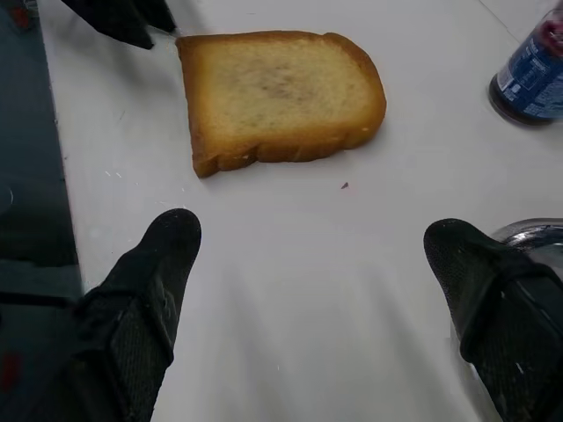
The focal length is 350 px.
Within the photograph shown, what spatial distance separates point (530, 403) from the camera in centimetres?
6.2

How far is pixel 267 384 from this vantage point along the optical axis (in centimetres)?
17.0

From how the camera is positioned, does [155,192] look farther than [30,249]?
No

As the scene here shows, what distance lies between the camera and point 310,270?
19.8cm

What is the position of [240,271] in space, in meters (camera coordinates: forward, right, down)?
(0.193, -0.021, 0.033)

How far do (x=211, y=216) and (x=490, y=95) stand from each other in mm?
240

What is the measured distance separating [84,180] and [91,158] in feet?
0.053

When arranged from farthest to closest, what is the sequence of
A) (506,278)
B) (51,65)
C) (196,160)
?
1. (51,65)
2. (196,160)
3. (506,278)

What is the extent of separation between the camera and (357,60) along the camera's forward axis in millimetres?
253

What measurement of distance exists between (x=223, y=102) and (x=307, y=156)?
64 millimetres

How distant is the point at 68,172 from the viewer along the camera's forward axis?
0.689 feet

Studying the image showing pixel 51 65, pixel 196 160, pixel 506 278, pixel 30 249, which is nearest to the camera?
pixel 506 278

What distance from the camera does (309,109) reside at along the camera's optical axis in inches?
8.80

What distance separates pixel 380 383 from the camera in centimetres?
17.5

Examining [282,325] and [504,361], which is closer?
[504,361]

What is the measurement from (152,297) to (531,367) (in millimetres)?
71

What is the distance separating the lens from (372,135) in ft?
0.770

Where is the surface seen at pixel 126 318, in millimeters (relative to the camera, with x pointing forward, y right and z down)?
(61, -27, 19)

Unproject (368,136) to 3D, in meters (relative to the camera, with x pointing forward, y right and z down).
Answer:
(0.233, 0.061, -0.051)

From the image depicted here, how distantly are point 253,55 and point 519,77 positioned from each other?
19.1 cm

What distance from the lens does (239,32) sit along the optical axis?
0.926 ft
